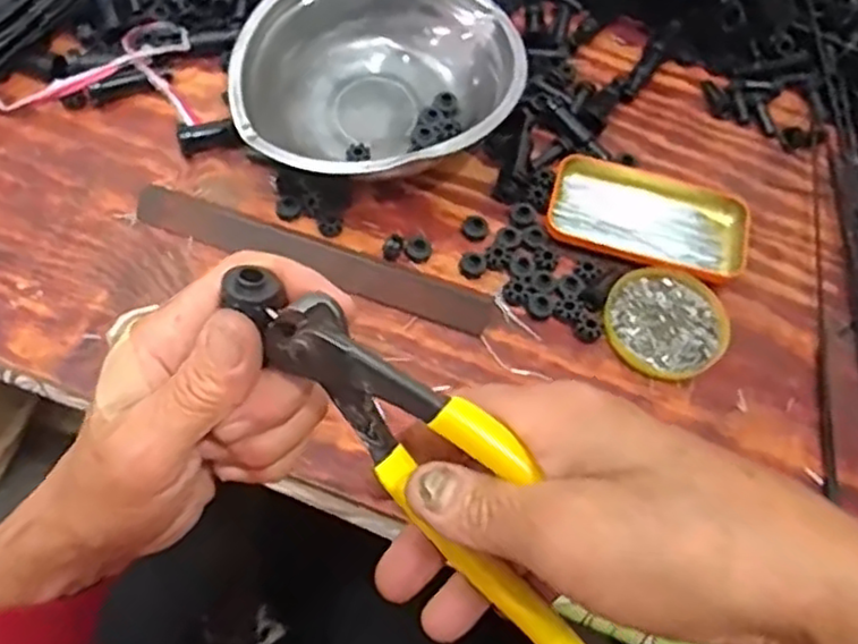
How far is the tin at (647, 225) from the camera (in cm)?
57.5
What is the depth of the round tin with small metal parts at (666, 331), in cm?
53.4
